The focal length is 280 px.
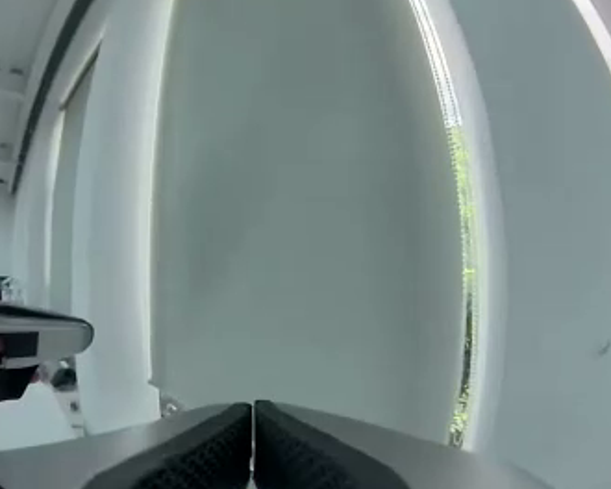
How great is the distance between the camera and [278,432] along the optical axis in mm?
82

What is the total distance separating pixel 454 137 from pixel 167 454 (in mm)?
424

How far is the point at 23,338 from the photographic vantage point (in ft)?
0.384

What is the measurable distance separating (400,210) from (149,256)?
675mm

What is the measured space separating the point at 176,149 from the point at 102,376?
2.270ft

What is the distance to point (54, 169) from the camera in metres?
1.780

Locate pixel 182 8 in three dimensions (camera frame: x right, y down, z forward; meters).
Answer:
(-0.394, -0.860, 0.776)

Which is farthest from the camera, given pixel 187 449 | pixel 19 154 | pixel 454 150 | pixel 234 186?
pixel 19 154

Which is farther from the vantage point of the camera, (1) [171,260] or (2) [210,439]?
(1) [171,260]

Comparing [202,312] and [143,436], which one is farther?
[202,312]

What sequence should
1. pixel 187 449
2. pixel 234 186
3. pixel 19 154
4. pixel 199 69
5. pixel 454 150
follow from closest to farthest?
1. pixel 187 449
2. pixel 454 150
3. pixel 234 186
4. pixel 199 69
5. pixel 19 154

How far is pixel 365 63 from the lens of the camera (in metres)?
0.426

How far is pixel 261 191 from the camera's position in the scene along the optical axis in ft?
1.693

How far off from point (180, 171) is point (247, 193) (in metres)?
0.261

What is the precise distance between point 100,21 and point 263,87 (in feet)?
5.474

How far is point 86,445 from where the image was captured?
52 millimetres

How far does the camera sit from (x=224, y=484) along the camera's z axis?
0.075m

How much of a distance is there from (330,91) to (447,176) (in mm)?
242

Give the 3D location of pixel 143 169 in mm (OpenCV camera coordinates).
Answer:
(-480, -236, 741)

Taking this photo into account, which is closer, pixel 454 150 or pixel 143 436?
pixel 143 436

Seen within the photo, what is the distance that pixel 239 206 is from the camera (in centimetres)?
54.3

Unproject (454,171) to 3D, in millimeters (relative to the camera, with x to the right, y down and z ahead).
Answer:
(196, -95, 353)

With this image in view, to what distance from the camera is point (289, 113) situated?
49.7 centimetres
